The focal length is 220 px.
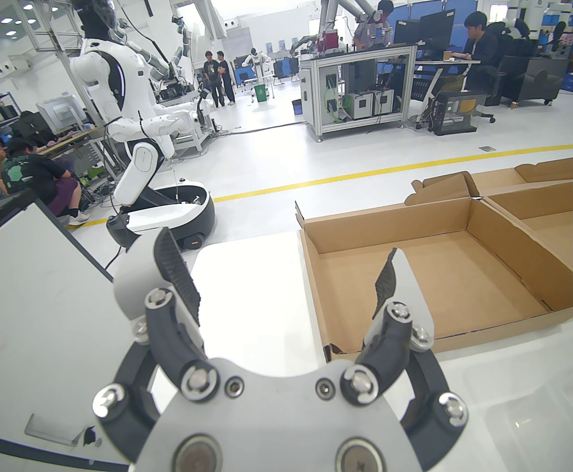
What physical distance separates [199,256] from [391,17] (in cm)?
417.8

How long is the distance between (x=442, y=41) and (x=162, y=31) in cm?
496.9

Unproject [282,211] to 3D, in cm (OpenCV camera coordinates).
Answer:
(2.8, -23.4, 181.6)

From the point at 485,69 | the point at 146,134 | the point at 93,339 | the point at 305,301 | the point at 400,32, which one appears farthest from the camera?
the point at 400,32

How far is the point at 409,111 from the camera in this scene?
2966 mm

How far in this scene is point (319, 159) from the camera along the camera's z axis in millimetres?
2455

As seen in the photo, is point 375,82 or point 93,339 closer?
point 93,339

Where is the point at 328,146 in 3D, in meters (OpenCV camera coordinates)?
(0.616, -1.163, 2.680)

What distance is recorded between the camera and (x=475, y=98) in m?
2.222

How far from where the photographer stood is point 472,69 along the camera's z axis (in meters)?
2.341

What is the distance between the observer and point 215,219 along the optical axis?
1.890m

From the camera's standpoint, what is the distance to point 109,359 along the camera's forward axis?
1.610 ft

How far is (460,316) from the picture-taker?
277 mm

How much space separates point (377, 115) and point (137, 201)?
3.002 m

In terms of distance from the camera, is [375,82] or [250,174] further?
[375,82]

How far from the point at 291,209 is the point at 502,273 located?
155.5 cm

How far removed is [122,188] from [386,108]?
3141 mm

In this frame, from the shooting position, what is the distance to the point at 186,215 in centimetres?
141.9

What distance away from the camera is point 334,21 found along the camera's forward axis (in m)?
2.447

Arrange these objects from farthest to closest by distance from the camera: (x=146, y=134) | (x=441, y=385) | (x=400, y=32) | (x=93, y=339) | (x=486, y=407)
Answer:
(x=400, y=32) > (x=146, y=134) > (x=93, y=339) > (x=486, y=407) > (x=441, y=385)

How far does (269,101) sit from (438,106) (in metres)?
4.152

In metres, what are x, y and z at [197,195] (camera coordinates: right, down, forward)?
(-0.651, -0.347, 1.682)

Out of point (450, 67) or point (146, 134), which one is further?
point (450, 67)
